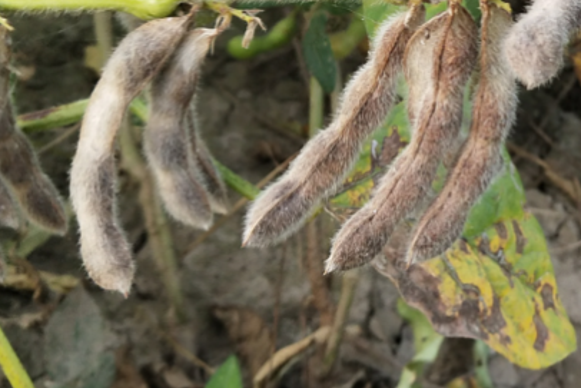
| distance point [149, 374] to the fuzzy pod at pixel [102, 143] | 14 cm. |
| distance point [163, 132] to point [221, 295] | 14 cm. |
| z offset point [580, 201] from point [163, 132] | 16 cm. |
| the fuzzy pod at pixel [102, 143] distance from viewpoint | 20 cm. |
